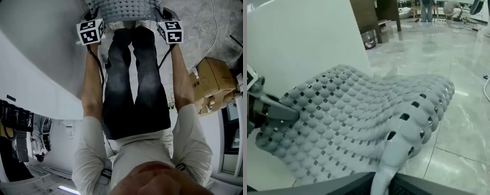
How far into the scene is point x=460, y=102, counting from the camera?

38.3 centimetres

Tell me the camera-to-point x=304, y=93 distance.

25.5 centimetres

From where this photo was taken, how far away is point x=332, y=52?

46.2 centimetres

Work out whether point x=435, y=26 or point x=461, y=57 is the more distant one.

point x=435, y=26

